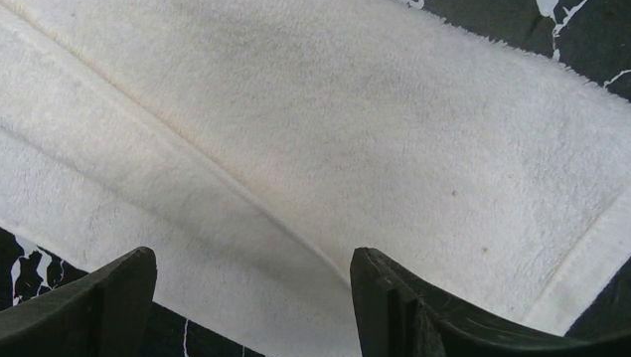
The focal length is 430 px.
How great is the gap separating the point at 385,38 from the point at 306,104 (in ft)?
0.12

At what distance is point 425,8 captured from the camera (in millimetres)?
165

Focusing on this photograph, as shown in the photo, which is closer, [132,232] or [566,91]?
[566,91]

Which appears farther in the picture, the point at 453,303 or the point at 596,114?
the point at 596,114

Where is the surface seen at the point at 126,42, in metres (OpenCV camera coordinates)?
(-0.077, -0.055, 0.171)

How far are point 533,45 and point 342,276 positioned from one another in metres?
0.12

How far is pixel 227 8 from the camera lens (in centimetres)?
16.7

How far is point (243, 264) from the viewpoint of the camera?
0.622ft

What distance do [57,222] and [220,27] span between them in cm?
11.7

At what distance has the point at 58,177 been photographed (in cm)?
18.5

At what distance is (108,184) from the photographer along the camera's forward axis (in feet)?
0.61

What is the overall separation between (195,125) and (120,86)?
0.116ft

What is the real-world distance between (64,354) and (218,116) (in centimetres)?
11.7

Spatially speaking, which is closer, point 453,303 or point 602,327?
point 453,303

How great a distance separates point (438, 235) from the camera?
0.18 metres

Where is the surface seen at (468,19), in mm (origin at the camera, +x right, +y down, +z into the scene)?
(55, -57, 165)

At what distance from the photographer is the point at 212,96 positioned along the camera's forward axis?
0.17 meters

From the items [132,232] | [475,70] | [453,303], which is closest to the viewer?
[453,303]

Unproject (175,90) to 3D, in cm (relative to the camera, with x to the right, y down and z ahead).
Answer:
(-5.8, -3.6, 17.5)

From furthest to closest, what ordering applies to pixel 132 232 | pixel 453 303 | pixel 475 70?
pixel 132 232 > pixel 475 70 > pixel 453 303

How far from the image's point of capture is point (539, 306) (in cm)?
18.7

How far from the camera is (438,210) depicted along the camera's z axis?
18.0 centimetres

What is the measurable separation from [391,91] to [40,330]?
0.14m
